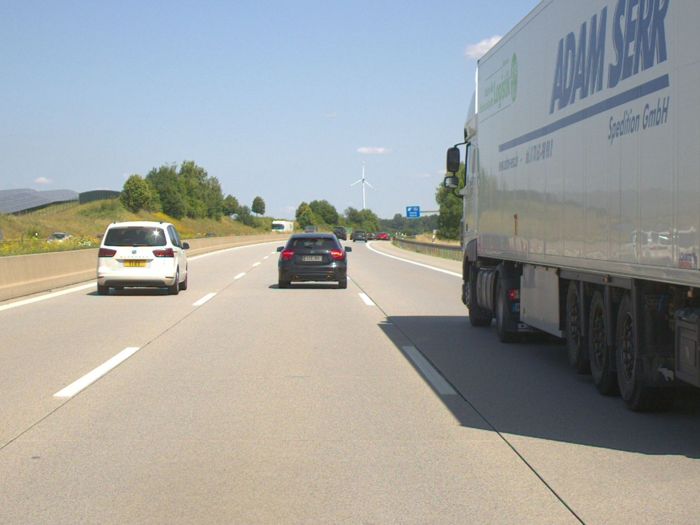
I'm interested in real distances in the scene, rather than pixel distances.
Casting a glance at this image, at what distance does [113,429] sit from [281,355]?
7187 millimetres

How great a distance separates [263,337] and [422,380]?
6242 millimetres

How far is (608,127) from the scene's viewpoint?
1409 centimetres

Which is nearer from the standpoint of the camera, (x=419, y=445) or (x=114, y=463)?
(x=114, y=463)

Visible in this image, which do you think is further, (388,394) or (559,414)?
(388,394)

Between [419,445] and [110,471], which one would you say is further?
[419,445]

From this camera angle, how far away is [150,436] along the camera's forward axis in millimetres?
11608

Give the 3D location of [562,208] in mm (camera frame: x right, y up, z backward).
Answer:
(2201, 559, -16602)

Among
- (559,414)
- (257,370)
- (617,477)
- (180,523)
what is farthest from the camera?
(257,370)

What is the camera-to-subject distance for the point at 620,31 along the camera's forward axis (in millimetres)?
13704

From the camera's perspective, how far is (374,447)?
11118 millimetres

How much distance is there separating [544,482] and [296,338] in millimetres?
12473

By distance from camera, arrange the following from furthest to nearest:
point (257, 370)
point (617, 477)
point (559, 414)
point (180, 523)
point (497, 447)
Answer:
point (257, 370) > point (559, 414) > point (497, 447) > point (617, 477) > point (180, 523)

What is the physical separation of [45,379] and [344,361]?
151 inches

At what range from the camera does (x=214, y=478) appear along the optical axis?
31.9 feet

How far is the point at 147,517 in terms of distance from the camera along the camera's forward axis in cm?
838

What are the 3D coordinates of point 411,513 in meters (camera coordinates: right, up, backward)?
(0.33, -1.34, -8.62)

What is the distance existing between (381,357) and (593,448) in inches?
300

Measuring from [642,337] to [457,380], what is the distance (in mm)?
3049

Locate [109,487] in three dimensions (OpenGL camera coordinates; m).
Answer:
(-1.40, -1.30, -9.32)

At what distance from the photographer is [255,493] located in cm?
925

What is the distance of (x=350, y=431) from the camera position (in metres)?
11.9

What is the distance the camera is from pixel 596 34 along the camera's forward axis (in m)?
14.8
